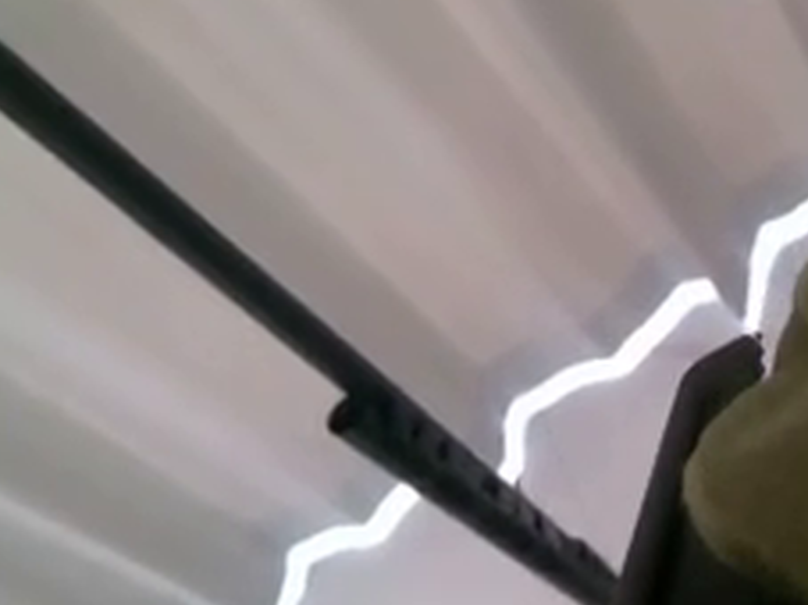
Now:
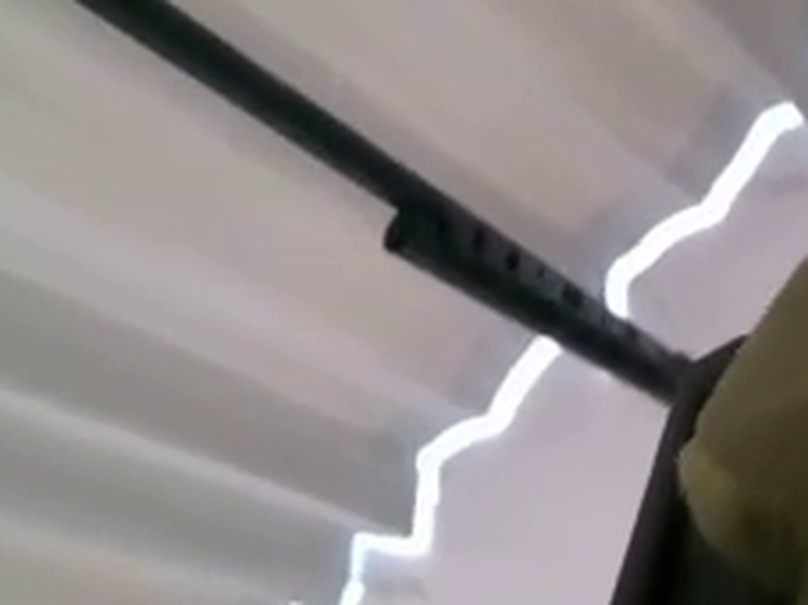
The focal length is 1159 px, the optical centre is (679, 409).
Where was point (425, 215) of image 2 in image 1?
[371, 401]
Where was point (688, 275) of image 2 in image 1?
[585, 425]
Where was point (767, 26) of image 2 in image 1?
[698, 209]
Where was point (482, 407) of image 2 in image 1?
[363, 516]
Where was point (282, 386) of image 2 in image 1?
[166, 466]
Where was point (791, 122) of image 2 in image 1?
[707, 297]
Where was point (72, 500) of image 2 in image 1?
out of view
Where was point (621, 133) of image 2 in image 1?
[546, 280]
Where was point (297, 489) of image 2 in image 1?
[161, 571]
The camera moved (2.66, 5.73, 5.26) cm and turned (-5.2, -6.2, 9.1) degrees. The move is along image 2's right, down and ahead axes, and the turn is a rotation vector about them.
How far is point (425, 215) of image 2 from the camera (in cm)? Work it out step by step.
In image 1: (371, 401)
Lens distortion: small
Without the rotation = (371, 401) rotated by (5.2, 6.2, -9.1) degrees = (495, 335)
Parallax in y = 335 − 215 = 120 px
Pixels from centre = 335 − 409 = -74 px
Depth = (focal length × move down − pixels from centre × move ahead) / parallax = (1159 × 5.73 − (-74) × 5.26) / 120 = (6641.07 − (-389.24)) / 120 = 7030.31 / 120 = 58.6 cm
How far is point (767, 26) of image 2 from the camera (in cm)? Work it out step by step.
In image 1: (698, 209)
Lens distortion: small
Without the rotation = (698, 209) rotated by (5.2, 6.2, -9.1) degrees = (784, 87)
Parallax in y = 87 − 26 = 61 px
Pixels from centre = 87 − 409 = -322 px
Depth = (focal length × move down − pixels from centre × move ahead) / parallax = (1159 × 5.73 − (-322) × 5.26) / 61 = (6641.07 − (-1693.72)) / 61 = 8334.79 / 61 = 136.6 cm
